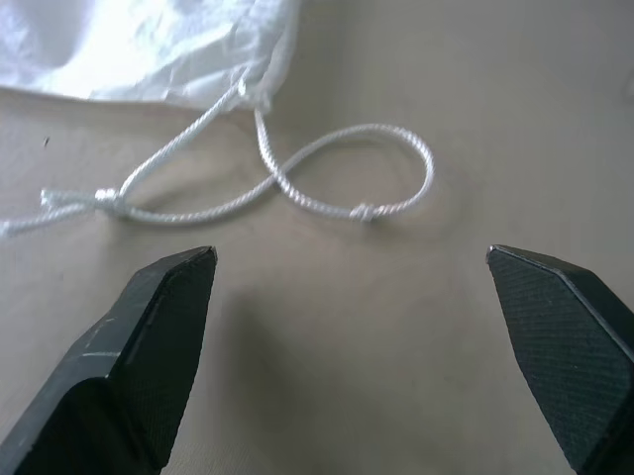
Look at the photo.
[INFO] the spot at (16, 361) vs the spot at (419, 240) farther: spot at (419, 240)
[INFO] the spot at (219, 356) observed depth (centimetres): 10.1
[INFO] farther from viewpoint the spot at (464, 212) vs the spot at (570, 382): spot at (464, 212)
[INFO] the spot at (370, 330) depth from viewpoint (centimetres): 11.1
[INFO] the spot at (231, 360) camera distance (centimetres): 10.1
